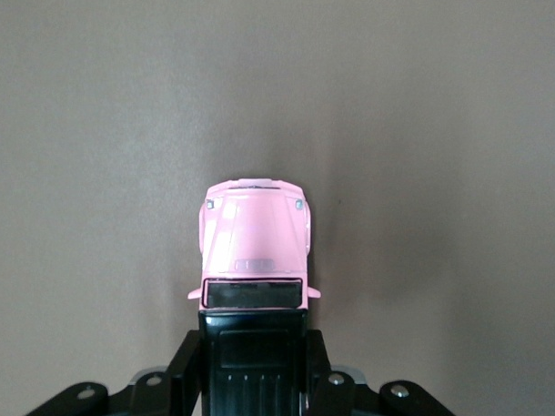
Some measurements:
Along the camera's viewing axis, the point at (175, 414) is 11 centimeters out.
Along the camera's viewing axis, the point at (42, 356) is 18 centimeters out.
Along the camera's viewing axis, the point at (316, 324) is 19 centimeters out.
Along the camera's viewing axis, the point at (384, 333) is 19 centimeters out.
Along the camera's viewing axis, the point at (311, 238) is 19 centimeters out.
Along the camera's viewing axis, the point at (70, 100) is 17 centimeters out.
